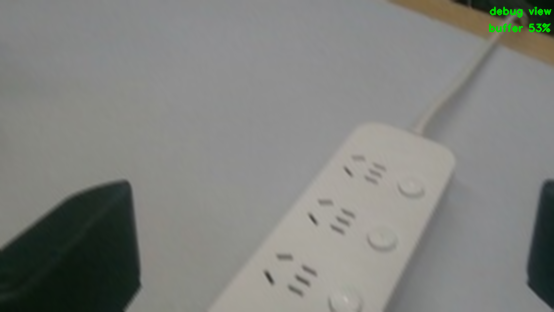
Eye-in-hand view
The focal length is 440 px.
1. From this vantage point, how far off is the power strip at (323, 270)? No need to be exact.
21 cm
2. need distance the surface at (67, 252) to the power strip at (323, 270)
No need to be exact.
16 cm
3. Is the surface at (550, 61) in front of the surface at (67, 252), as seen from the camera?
No
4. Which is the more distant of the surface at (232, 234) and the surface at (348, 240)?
The surface at (232, 234)
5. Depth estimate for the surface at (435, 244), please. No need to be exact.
26 cm
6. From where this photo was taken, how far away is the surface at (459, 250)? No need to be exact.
25 cm
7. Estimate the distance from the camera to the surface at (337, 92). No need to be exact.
37 cm
